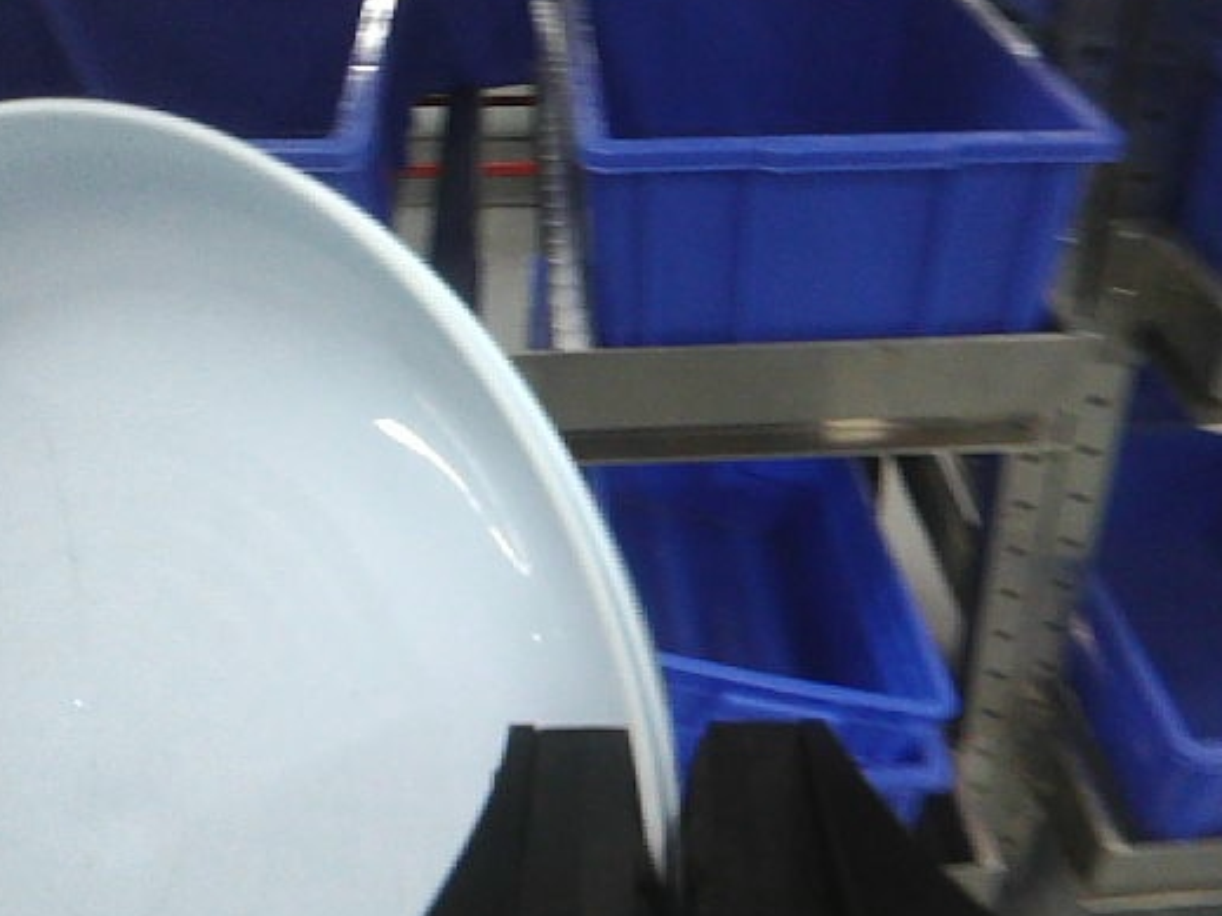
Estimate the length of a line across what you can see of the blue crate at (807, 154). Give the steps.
Actual size ≈ 37.8 cm
Endpoints: (578, 154), (1114, 154)
Size in pixels = 1114 − 578 = 536 px
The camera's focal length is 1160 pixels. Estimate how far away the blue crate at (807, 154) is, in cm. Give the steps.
Depth = focal length × actual size ÷ size in pixels = 1160 × 37.8 ÷ 536 = 81.8 cm
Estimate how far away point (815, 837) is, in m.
0.094
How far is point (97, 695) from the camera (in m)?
0.164
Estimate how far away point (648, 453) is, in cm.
94.6
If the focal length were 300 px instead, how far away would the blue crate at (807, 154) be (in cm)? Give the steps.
Depth = focal length × actual size ÷ size in pixels = 300 × 37.8 ÷ 536 = 21.2 cm
